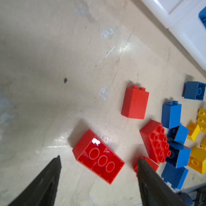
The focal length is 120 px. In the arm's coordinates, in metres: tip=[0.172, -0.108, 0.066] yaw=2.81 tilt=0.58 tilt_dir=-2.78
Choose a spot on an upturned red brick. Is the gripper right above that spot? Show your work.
Upturned red brick: pixel (101, 160)
Where the gripper would land: (81, 144)
Error right in the image ≈ 0.023 m
Error up in the image ≈ -0.024 m
Image right, in the arm's axes = (cos(yaw), sin(yaw)) = (cos(2.81), sin(2.81)) = (-0.946, 0.326)
Image up, in the arm's axes = (-sin(yaw), cos(yaw)) = (-0.326, -0.946)
Move = error right * image right + error up * image up = 0.023 * (-0.946, 0.326) + (-0.024) * (-0.326, -0.946) = (-0.014, 0.030) m
Target = tip + move = (0.172, -0.108) + (-0.014, 0.030) = (0.158, -0.078) m
Length of the move = sqrt((-0.014)^2 + 0.030^2) = 0.033 m
Lined up (within 0.02 m)? 0.033 >= 0.02, so no
